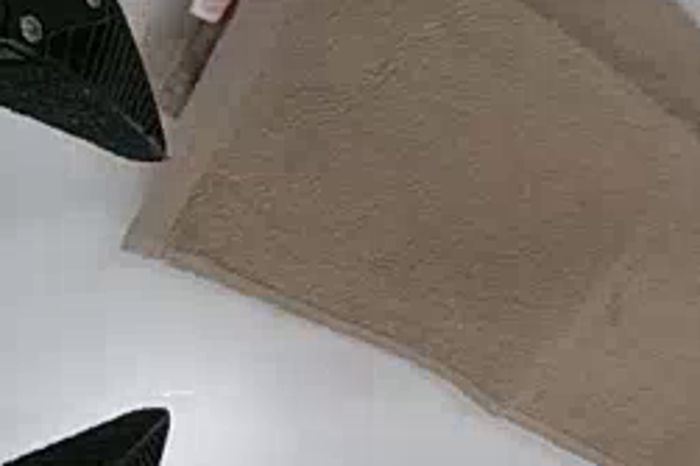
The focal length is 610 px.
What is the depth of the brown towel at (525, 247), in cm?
28.8
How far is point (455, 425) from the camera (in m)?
0.343
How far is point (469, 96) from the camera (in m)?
0.255
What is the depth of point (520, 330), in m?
0.307
